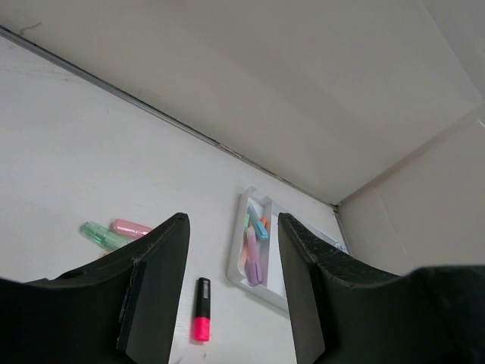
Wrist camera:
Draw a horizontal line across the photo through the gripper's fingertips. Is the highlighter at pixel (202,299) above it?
No.
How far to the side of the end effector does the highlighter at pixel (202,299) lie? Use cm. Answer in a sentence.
Seen from the wrist camera, the highlighter at pixel (202,299) is offset from the fingertips by 6.6 centimeters to the left.
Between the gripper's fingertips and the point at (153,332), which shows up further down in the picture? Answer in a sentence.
The point at (153,332) is further down in the picture.
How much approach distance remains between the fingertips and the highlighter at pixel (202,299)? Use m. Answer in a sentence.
The approach depth from the fingertips to the highlighter at pixel (202,299) is about 0.086 meters.
